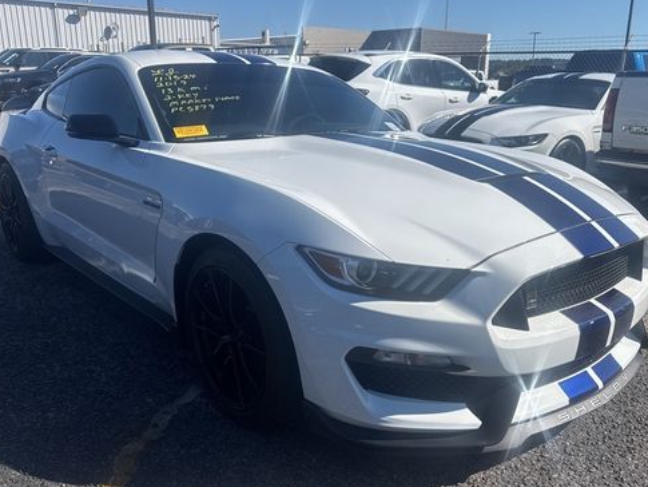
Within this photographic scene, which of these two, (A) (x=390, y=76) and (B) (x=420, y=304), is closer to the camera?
(B) (x=420, y=304)

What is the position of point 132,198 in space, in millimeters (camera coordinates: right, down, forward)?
(-944, -220, 3299)

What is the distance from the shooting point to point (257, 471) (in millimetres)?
2490

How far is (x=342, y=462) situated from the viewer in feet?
8.34

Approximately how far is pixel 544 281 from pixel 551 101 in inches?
252

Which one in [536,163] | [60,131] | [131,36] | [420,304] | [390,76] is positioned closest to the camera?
[420,304]

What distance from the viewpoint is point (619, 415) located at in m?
2.87

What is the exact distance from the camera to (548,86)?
328 inches

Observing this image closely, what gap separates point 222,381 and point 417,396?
0.96 m

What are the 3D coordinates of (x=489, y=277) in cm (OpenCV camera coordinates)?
(55, 11, 216)

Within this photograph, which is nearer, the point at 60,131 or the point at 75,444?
the point at 75,444

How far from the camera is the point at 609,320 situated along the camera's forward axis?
2.45 metres

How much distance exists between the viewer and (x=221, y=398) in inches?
111

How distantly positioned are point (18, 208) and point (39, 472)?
9.49 ft

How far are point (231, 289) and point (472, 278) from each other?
983 mm

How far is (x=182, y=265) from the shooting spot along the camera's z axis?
2.95m

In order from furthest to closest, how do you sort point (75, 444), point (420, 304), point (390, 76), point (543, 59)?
1. point (543, 59)
2. point (390, 76)
3. point (75, 444)
4. point (420, 304)

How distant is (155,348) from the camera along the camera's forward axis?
3.57m

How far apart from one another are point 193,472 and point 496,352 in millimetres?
1241

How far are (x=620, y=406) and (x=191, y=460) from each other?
1.93m

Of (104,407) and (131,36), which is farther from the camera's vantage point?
(131,36)

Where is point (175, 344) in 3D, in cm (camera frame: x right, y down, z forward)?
(-81, 55, 361)

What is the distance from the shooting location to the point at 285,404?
8.05ft
